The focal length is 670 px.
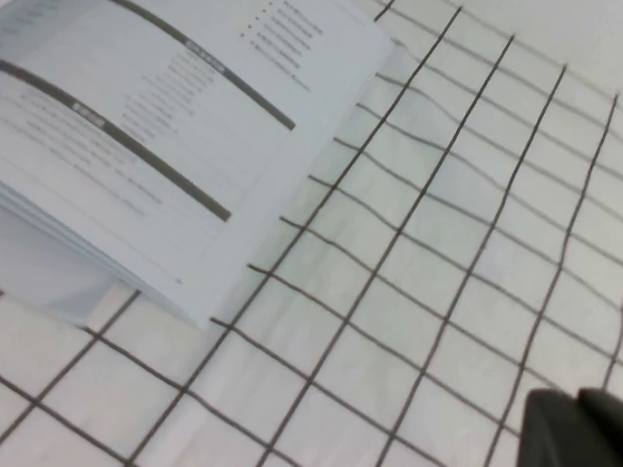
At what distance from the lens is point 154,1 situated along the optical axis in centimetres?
42.0

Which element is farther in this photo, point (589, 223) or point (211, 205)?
point (589, 223)

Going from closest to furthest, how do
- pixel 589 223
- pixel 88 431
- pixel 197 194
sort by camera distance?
pixel 88 431 < pixel 197 194 < pixel 589 223

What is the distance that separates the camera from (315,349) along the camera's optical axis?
1.114 ft

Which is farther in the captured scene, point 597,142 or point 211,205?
point 597,142

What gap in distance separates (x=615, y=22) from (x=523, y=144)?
128 millimetres

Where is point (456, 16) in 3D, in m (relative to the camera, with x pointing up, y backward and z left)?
(0.171, -0.546, -0.114)

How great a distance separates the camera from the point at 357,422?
1.060 ft

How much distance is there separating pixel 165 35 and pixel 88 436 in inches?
9.42

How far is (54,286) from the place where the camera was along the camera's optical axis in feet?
1.03

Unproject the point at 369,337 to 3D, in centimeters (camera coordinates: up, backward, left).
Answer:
(-5.5, -35.3, -3.0)

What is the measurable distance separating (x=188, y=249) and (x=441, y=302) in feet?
0.47

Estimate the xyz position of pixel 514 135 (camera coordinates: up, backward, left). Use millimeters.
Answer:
(69, -485, -143)

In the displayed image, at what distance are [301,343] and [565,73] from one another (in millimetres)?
343

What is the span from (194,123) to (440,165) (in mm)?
163

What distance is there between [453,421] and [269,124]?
0.20 meters

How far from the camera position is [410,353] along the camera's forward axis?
35.4 centimetres

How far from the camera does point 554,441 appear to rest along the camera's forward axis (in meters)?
0.10

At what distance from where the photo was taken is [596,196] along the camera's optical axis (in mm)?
472

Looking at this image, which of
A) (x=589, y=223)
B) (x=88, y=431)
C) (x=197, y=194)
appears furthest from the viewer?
(x=589, y=223)

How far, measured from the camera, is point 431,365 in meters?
0.35

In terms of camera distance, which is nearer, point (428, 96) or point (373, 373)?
point (373, 373)

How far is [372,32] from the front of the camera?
0.50 meters
